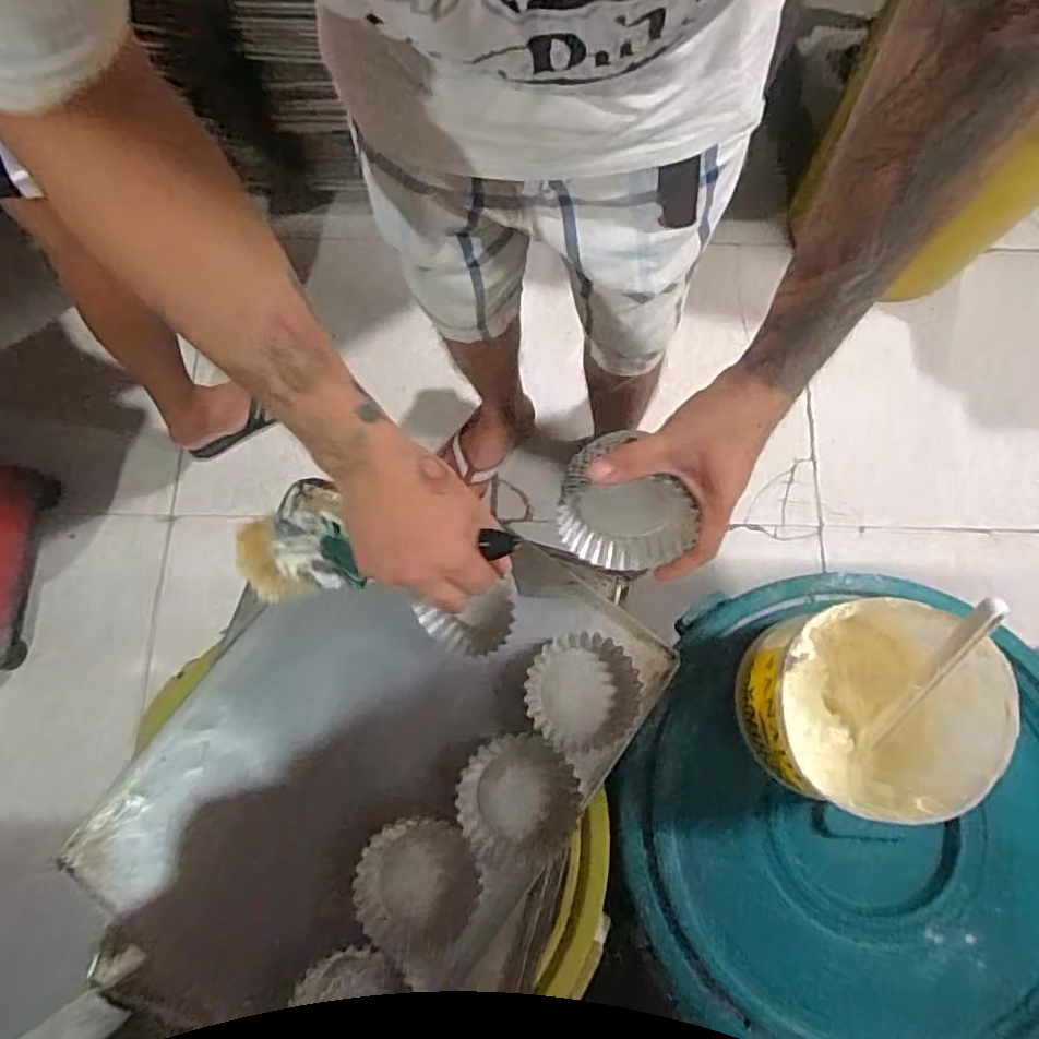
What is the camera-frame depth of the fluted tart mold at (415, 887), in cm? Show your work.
Edges: (416, 817), (416, 958)
Physical size across the view ≈ 11.3 cm
Apparent size = 958 − 817 = 141 px
Focal length ≈ 650 px
Distance from the camera = focal length × physical size / apparent size = 650 × 11.3 / 141 = 52.1 cm
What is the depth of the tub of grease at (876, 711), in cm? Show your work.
Edges: (735, 713), (1021, 713)
Physical size across the view ≈ 23.3 cm
Apparent size = 1021 − 735 = 286 px
Distance from the camera = focal length × physical size / apparent size = 650 × 23.3 / 286 = 53.0 cm
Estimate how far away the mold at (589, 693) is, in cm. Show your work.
Edges: (581, 632), (581, 755)
Physical size across the view ≈ 10.7 cm
Apparent size = 755 − 632 = 123 px
Distance from the camera = focal length × physical size / apparent size = 650 × 10.7 / 123 = 56.5 cm
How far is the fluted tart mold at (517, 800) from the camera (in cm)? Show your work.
Edges: (517, 733), (517, 863)
Physical size across the view ≈ 10.7 cm
Apparent size = 863 − 733 = 130 px
Distance from the camera = focal length × physical size / apparent size = 650 × 10.7 / 130 = 53.5 cm
